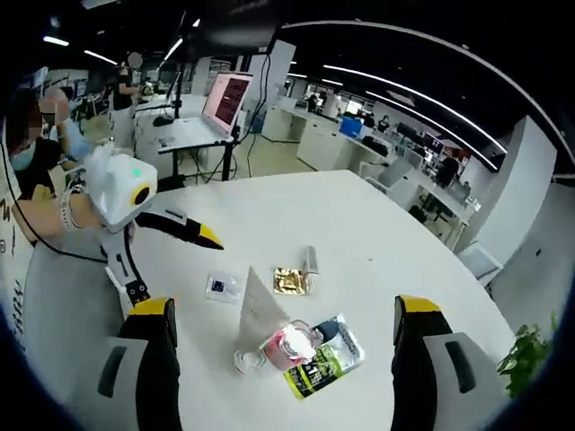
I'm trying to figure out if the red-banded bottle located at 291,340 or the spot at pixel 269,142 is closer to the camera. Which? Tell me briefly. The red-banded bottle located at 291,340 is in front.
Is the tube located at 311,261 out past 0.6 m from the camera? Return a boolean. false
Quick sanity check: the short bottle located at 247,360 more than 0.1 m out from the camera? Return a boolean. true
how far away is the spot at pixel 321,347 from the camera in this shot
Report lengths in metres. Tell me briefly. Maybe 0.274 m.
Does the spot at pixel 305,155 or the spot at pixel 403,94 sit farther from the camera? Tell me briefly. My answer is the spot at pixel 403,94.
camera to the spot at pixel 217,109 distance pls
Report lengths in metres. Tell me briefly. The camera is 0.629 m from the spot at pixel 217,109.
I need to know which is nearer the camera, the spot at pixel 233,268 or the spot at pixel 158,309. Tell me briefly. Looks like the spot at pixel 158,309.
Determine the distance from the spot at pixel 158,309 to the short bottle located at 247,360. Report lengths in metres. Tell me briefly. Estimated: 0.124 m.
